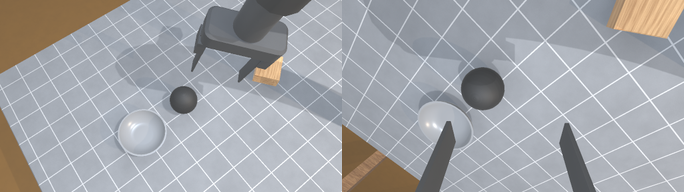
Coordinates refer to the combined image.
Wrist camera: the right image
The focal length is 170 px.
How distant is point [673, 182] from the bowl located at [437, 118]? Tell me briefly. Looks like 413 mm.
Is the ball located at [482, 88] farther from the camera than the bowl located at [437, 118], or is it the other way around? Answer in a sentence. The bowl is deeper.
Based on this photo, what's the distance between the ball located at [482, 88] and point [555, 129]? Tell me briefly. Close to 141 mm.
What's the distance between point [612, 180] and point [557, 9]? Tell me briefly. About 298 mm, straight-line.
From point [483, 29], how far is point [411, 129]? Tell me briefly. Straight line: 252 mm.
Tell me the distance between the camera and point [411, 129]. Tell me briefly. Close to 340 mm.
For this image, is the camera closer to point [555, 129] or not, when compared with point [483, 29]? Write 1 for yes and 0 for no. 0
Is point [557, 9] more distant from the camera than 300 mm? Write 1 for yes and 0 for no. 0
